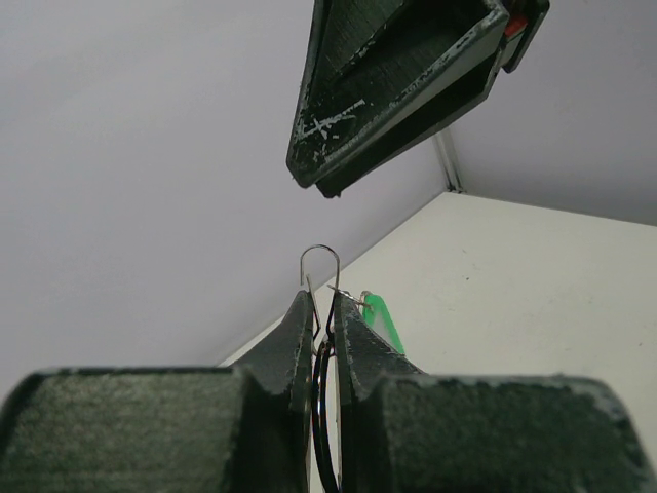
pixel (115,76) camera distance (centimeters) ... 60.0
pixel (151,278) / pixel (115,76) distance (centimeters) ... 32.7
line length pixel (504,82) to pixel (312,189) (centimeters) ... 41.0
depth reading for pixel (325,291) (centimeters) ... 82.5
